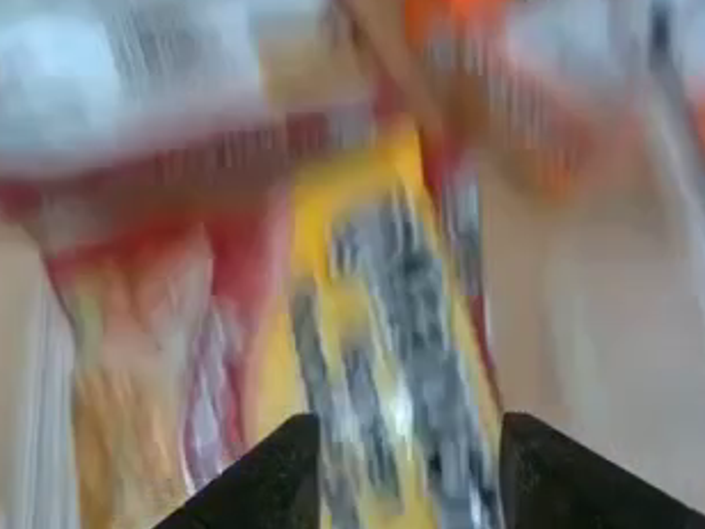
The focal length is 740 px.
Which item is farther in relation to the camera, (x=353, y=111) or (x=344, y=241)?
(x=353, y=111)

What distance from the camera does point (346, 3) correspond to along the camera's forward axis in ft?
0.814

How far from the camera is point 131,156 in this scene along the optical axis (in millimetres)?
210

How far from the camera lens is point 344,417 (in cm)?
15.0

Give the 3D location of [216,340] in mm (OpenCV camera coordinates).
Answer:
(-30, 17, 161)

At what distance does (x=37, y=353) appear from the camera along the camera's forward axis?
204mm

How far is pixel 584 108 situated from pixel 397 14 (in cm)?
7.8

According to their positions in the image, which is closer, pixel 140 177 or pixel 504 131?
pixel 140 177

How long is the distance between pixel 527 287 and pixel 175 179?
4.48 inches

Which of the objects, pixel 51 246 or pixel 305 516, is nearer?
pixel 305 516

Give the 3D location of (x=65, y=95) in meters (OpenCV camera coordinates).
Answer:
(-0.079, -0.046, 0.204)

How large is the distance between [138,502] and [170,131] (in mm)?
108

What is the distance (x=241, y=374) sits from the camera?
155mm

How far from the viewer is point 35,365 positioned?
0.203 metres

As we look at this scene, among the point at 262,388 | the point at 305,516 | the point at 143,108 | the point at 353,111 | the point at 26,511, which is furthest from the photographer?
the point at 353,111

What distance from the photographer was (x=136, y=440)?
152 mm

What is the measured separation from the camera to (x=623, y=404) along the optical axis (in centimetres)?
22.4

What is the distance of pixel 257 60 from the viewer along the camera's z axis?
22.0 centimetres

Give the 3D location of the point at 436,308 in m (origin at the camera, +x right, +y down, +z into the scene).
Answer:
(0.018, 0.009, 0.159)

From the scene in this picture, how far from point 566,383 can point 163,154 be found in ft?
0.450

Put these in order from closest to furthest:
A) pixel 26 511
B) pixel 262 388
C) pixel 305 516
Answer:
pixel 305 516, pixel 262 388, pixel 26 511

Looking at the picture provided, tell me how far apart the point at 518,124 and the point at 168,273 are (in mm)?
123
